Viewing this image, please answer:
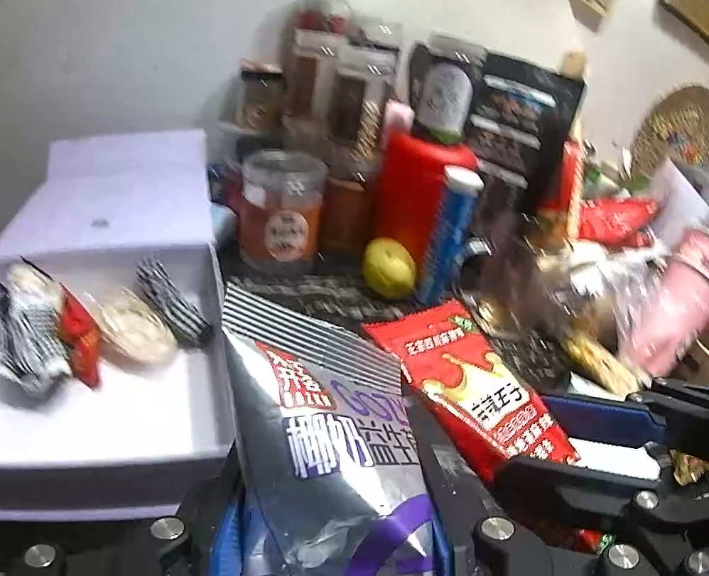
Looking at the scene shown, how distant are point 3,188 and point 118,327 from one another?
47.1cm

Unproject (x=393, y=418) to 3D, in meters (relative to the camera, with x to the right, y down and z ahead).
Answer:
(0.010, 0.031, 0.100)

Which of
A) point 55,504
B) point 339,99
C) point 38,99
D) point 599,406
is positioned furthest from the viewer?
point 38,99

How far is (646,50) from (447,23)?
1.443 feet

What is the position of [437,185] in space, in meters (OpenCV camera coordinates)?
(0.083, -0.103, 0.424)

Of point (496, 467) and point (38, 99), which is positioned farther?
point (38, 99)

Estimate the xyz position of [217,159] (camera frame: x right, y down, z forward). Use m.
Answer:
(-0.179, -0.175, 0.545)

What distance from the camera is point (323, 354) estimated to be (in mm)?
101

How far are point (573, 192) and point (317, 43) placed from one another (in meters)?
0.324

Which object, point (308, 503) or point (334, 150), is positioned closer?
point (308, 503)

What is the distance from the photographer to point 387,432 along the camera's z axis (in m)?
0.094

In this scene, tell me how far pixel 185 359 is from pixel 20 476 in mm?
170

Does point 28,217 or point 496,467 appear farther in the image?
point 28,217

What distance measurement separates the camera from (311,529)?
0.245ft

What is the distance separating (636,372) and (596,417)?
0.305m

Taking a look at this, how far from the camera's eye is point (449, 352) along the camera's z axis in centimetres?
15.9

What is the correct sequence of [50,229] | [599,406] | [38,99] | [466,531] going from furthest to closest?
[38,99], [50,229], [599,406], [466,531]

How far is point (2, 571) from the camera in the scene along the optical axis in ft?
0.483

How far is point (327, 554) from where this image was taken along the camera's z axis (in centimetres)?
7.3

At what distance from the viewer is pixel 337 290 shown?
0.452m

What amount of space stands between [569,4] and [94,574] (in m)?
0.804

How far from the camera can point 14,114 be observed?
1.529ft

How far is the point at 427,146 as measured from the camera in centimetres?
42.5
